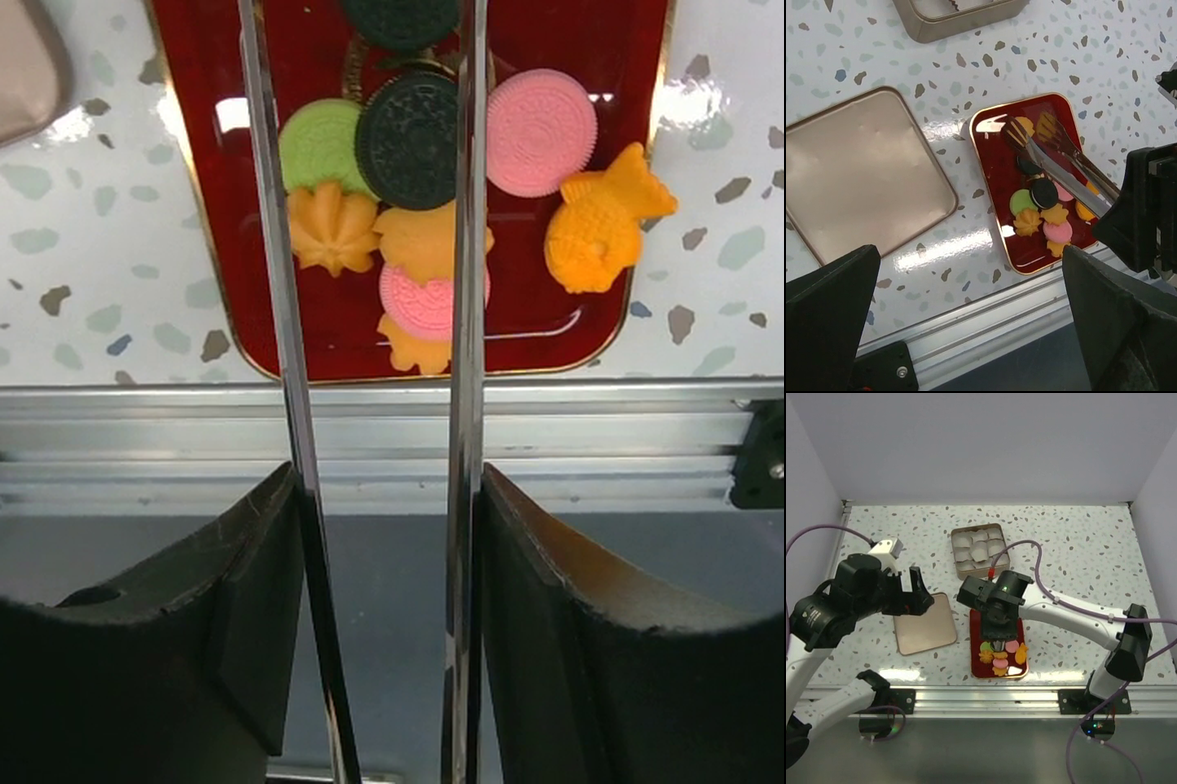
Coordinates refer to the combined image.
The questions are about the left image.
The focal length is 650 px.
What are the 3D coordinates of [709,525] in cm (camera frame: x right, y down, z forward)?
(18.5, 7.8, 36.9)

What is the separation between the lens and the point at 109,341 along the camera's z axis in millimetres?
305

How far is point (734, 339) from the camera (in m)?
0.300

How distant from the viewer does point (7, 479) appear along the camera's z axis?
0.359 m

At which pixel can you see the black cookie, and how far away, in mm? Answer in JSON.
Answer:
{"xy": [407, 138], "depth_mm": 226}

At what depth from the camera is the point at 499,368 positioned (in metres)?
0.289

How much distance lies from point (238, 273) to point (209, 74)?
75 mm

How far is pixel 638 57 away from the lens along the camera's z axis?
21.8 centimetres

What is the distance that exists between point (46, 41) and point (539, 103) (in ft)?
0.576

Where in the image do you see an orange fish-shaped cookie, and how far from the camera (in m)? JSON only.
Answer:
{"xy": [603, 213], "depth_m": 0.235}

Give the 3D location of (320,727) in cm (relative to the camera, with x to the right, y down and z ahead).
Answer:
(-5.9, 27.7, 52.2)

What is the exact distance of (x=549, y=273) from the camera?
0.905 feet

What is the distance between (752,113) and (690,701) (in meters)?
0.257

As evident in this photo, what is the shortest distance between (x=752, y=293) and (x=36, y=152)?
30.7 centimetres

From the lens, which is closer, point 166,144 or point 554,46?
point 554,46

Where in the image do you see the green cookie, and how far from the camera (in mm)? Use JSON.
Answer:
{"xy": [329, 145], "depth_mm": 238}

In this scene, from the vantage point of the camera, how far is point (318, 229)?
247 mm

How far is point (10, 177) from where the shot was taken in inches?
10.18

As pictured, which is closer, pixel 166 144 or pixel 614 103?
pixel 614 103

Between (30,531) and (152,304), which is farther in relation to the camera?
(30,531)

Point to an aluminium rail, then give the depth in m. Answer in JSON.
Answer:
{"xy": [383, 433], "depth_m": 0.335}
